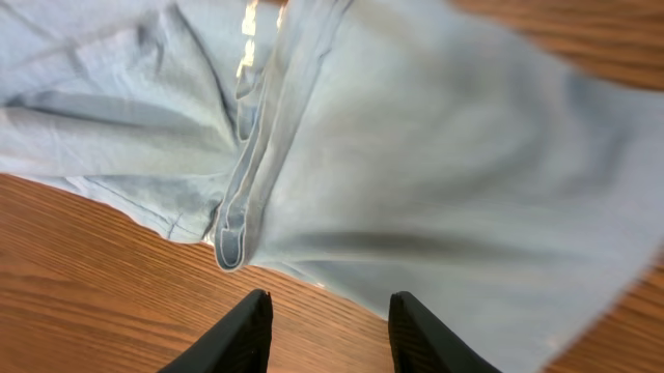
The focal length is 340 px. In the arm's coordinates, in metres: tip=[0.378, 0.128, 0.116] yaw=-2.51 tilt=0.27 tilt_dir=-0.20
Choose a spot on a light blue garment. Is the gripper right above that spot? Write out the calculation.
Light blue garment: at (427, 166)
Spot straight below the gripper: (365, 197)
Gap right in the picture ≈ 0.037 m
Gap up in the picture ≈ 0.021 m
Picture right, in the arm's axes = (cos(yaw), sin(yaw)) = (cos(-2.51), sin(-2.51)) = (-0.807, -0.590)
Picture up, in the arm's axes = (-sin(yaw), cos(yaw)) = (0.590, -0.807)
Move = gap right × picture right + gap up × picture up = 0.037 × (-0.807, -0.590) + 0.021 × (0.590, -0.807) = (-0.017, -0.039) m
New position = tip + move = (0.378, 0.128) + (-0.017, -0.039) = (0.361, 0.089) m
Length of the move = √((-0.017)² + (-0.039)²) = 0.043 m
Lined up (within 0.02 m)? 0.043 ≥ 0.02, so no
